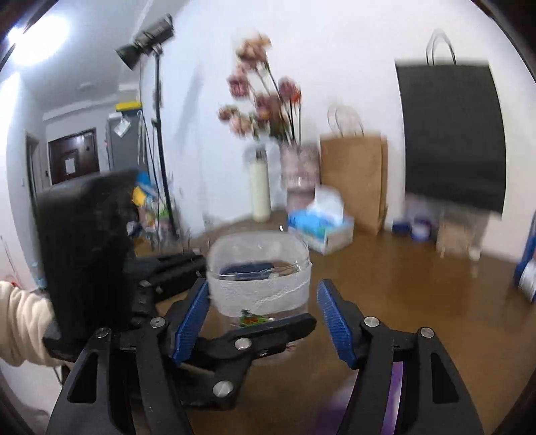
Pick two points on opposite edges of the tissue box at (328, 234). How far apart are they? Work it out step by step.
Actual size ≈ 14.7 cm
Opposite edges: (291, 233), (352, 236)
Apparent size = √((352 − 291)² + (236 − 233)²) = 61 px
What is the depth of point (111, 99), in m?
2.224
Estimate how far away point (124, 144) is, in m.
2.027
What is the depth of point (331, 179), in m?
0.584
